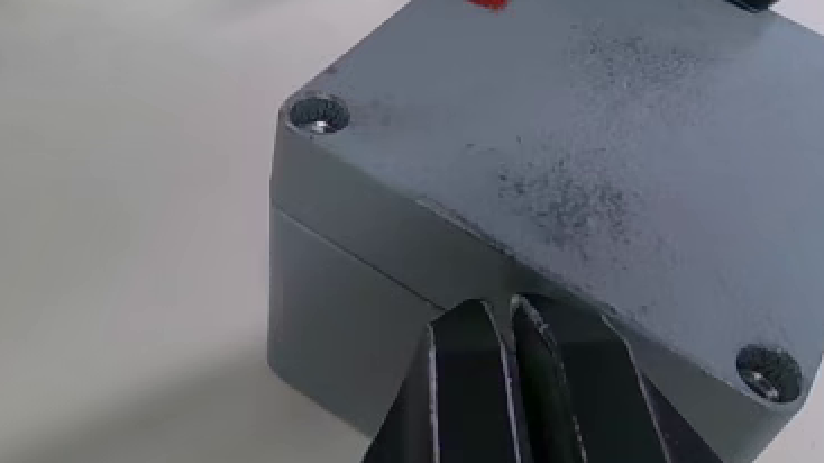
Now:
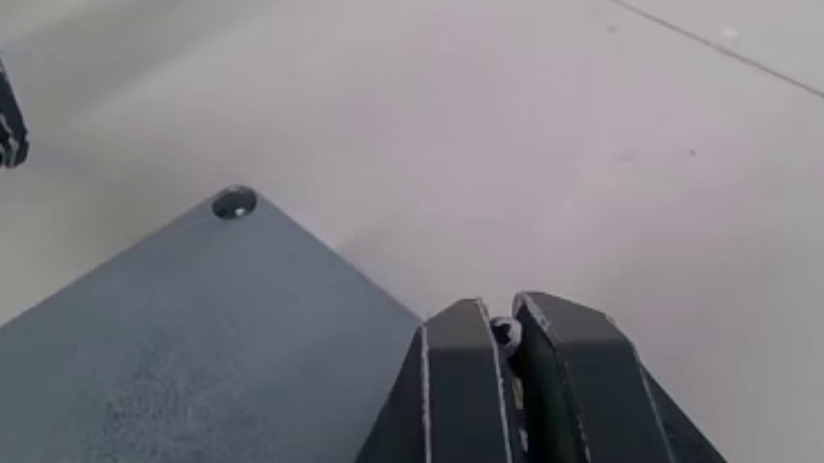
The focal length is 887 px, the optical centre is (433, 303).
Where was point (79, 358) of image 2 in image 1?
[523, 114]
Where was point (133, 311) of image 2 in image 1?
[571, 83]
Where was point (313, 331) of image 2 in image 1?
[758, 159]
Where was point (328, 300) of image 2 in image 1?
[765, 133]
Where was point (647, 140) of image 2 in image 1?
out of view
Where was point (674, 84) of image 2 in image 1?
out of view
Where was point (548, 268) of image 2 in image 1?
hidden
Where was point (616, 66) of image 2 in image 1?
out of view
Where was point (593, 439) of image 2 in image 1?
on the gripper
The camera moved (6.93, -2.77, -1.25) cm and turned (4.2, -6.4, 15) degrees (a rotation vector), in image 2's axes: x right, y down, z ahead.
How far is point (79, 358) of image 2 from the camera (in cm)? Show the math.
Match in image 1: (523, 114)
Lens distortion: small
Corrected for the turn = (523, 114) rotated by (-4.2, 6.4, -15) degrees = (578, 148)
Shift in x = 578 − 79 = 499 px
Pixels from centre = 578 − 433 = 145 px
Depth = (focal length × move right − pixels from centre × move ahead) ÷ shift = (887 × 6.93 − 145 × (-1.25)) ÷ 499 = (6146.91 − (-181.25)) ÷ 499 = 6328.16 ÷ 499 = 12.7 cm
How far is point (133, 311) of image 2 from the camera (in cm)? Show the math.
Match in image 1: (571, 83)
Lens distortion: small
Corrected for the turn = (571, 83) rotated by (-4.2, 6.4, -15) degrees = (616, 106)
Shift in x = 616 − 133 = 483 px
Pixels from centre = 616 − 433 = 183 px
Depth = (focal length × move right − pixels from centre × move ahead) ÷ shift = (887 × 6.93 − 183 × (-1.25)) ÷ 483 = (6146.91 − (-228.75)) ÷ 483 = 6375.66 ÷ 483 = 13.2 cm
